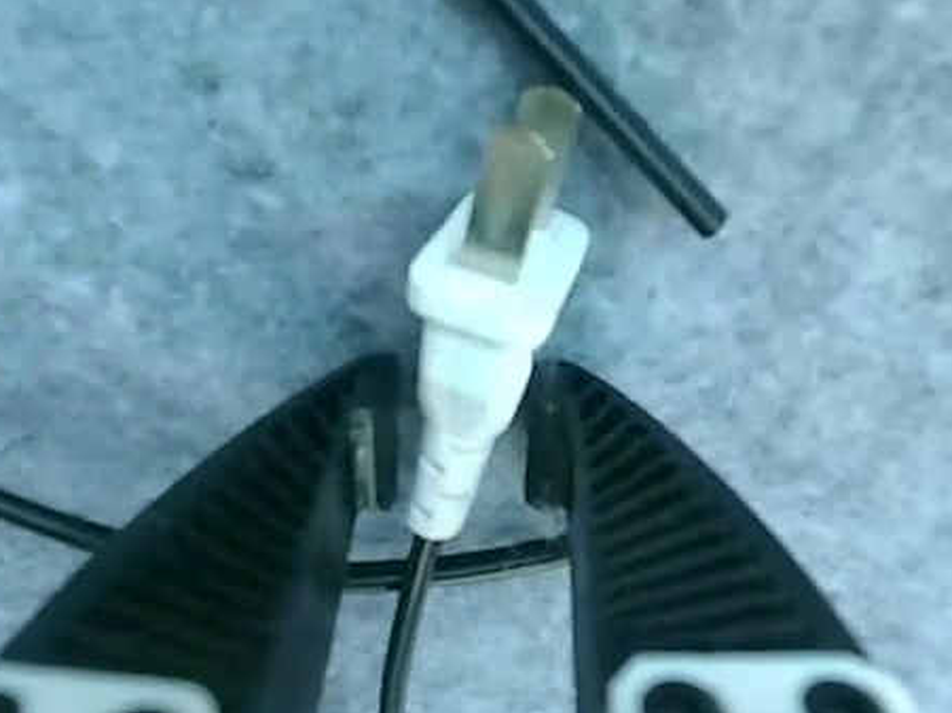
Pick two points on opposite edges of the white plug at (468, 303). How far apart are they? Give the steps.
True size ≈ 1.5 cm
Opposite edges: (409, 277), (546, 339)
Apparent size = √((546 − 409)² + (339 − 277)²) = 150 px
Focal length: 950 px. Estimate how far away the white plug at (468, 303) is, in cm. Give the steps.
Depth = focal length × true size / apparent size = 950 × 1.5 / 150 = 9.5 cm
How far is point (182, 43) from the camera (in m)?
0.098
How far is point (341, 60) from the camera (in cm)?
9.9
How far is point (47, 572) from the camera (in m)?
0.133
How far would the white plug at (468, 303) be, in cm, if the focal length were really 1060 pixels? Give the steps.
Depth = focal length × true size / apparent size = 1060 × 1.5 / 150 = 10.6 cm
